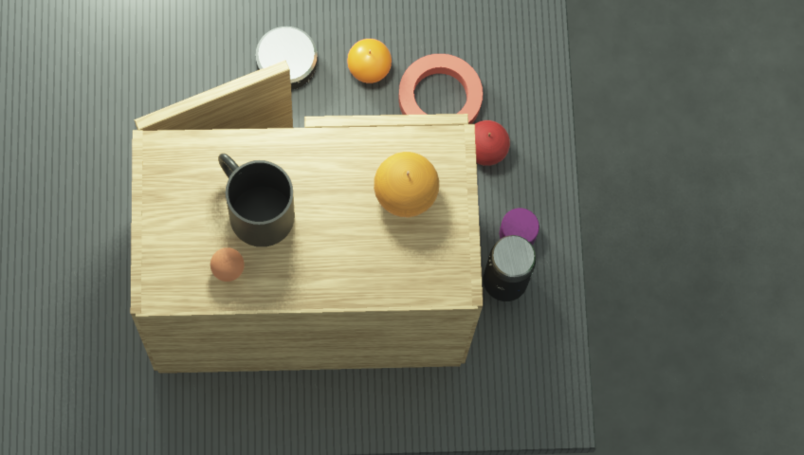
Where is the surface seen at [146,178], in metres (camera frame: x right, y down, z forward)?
(-0.306, -0.058, 2.209)

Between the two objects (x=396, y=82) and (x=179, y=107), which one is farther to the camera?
(x=396, y=82)

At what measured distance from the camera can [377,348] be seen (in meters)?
2.354

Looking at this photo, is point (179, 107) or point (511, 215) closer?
point (179, 107)

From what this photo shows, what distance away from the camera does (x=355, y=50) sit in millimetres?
2543

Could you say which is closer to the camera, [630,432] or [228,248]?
[228,248]

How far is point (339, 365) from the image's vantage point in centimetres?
244.0

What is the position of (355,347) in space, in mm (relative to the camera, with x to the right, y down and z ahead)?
(-60, 152, 2345)

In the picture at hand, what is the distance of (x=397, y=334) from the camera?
2284mm

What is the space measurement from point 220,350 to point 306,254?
0.225 metres

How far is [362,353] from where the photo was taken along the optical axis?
93.56 inches

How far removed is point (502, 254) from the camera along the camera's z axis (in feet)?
7.834

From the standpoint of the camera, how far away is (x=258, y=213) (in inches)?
86.48

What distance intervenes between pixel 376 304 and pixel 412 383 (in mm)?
311

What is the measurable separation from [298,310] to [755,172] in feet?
5.114

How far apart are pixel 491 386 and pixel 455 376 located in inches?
1.95

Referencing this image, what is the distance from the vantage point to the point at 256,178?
2.178 m
